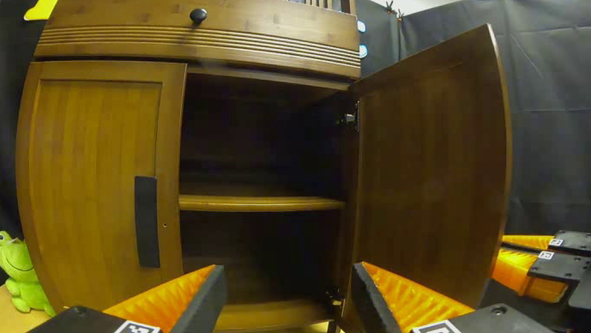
which is nearer, the point at (187, 10) or the point at (218, 112)
Tell me briefly.
=> That's the point at (187, 10).
How far is the point at (187, 10) located from the point at (83, 159)? Tell me briefly.
=> Somewhere around 30.4 centimeters.
Tell me how far it is between the point at (274, 193) and the point at (356, 180). Tell me briefly.
=> Around 15.8 centimeters, point to point.
Depth of the point at (65, 39) from the viewer? Tell me briefly.
=> 27.5 centimeters or so.
Is the point at (356, 180) more than 30 centimeters from where the picture was taken?
=> Yep.
